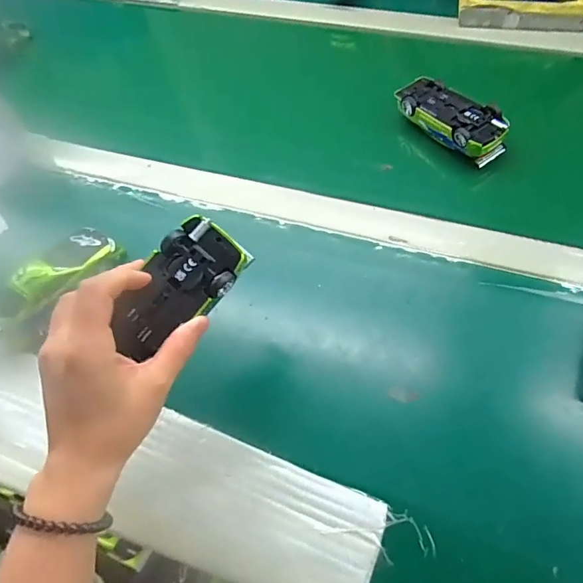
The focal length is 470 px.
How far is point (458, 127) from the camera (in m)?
0.492
